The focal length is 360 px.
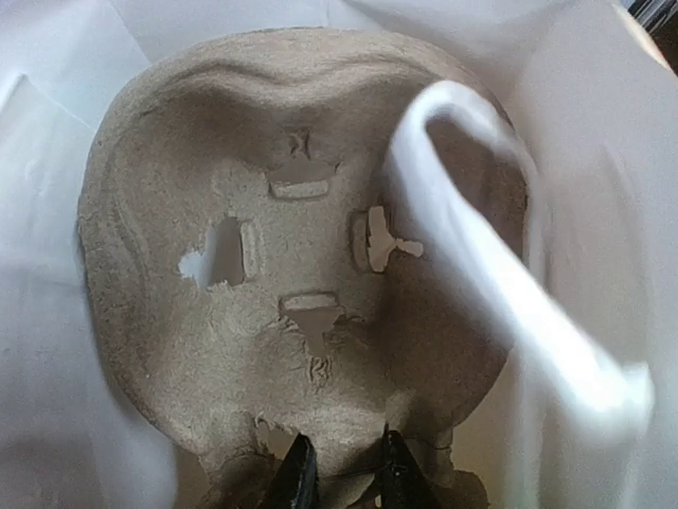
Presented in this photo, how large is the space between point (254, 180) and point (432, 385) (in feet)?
0.261

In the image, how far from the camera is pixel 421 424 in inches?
3.54

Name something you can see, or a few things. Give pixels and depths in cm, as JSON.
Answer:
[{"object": "pulp cup carrier", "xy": [297, 265], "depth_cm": 11.2}]

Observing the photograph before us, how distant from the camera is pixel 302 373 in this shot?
0.096 metres

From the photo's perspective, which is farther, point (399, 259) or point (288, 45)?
point (399, 259)

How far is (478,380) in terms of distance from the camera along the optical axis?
0.087 meters

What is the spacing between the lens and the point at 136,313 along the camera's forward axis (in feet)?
0.254

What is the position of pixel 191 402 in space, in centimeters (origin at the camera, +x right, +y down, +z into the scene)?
(-4.1, 3.7, 8.3)

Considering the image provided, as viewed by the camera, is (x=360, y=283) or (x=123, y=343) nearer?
(x=123, y=343)

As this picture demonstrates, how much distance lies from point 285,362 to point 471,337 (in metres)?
0.053

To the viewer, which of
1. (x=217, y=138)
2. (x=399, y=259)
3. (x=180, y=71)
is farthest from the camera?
(x=399, y=259)

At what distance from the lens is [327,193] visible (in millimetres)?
110

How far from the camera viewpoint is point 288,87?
0.232 feet

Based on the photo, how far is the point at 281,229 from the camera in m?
0.110

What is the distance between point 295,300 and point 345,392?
0.115 ft

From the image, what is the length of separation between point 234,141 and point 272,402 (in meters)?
0.071

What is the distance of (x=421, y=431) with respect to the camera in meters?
0.089

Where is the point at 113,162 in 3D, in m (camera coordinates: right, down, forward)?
(-0.054, -0.023, 0.069)
